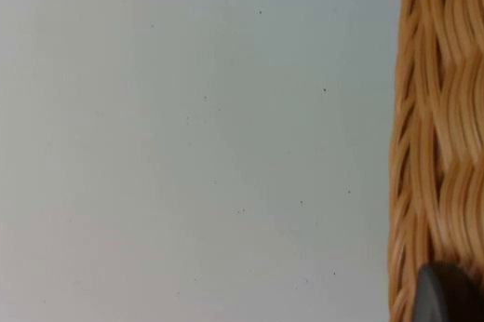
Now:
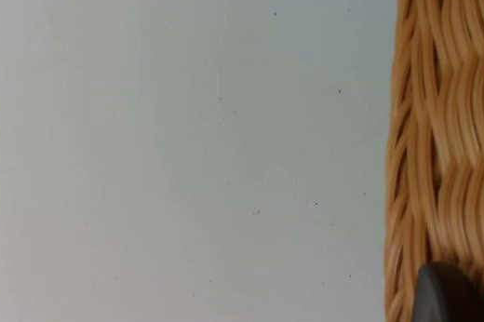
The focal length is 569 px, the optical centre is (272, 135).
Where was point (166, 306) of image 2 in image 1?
[151, 305]
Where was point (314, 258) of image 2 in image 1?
[299, 256]
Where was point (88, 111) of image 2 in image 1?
[73, 109]
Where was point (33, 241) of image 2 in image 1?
[17, 240]
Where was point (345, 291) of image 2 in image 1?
[331, 289]
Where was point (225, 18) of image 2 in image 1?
[212, 16]
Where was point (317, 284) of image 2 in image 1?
[303, 282]
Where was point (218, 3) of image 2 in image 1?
[204, 1]
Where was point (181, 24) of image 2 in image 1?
[168, 22]
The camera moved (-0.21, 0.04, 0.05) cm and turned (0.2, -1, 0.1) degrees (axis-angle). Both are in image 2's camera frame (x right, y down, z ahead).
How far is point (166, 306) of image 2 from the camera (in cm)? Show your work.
Same point in image 1: (151, 305)
Lens distortion: small
Corrected for the turn = (151, 305) rotated by (-0.2, 1, -0.1) degrees = (162, 307)
Disparity in x = 162 - 166 = -4 px, too small to triangulate
Estimated depth: about 27.3 cm
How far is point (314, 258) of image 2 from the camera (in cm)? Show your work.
Same point in image 1: (299, 256)
Lens distortion: small
Corrected for the turn = (299, 256) rotated by (-0.2, 1, -0.1) degrees = (309, 258)
Disparity in x = 309 - 314 = -5 px, too small to triangulate
Estimated depth: about 28.8 cm
